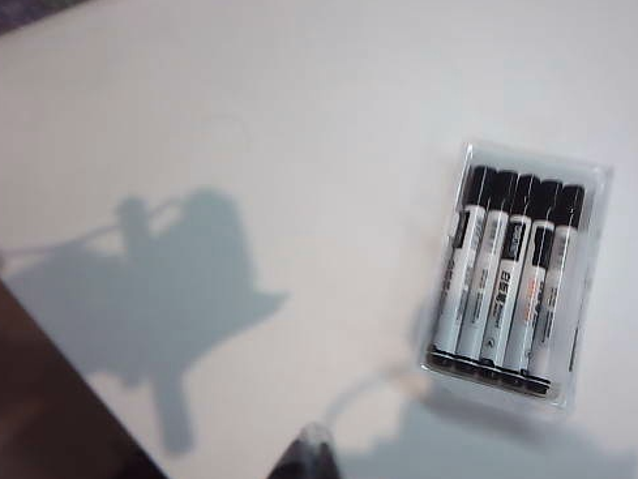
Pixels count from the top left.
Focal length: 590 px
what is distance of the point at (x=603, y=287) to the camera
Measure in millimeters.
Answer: 392 mm
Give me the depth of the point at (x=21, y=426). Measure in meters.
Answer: 1.085 m
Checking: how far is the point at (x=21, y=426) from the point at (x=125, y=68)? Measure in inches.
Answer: 32.6 in
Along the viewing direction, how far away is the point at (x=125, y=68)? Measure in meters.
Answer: 0.499 m
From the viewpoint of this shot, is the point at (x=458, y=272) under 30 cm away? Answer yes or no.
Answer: no
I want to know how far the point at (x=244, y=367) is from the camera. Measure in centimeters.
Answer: 42.3 cm
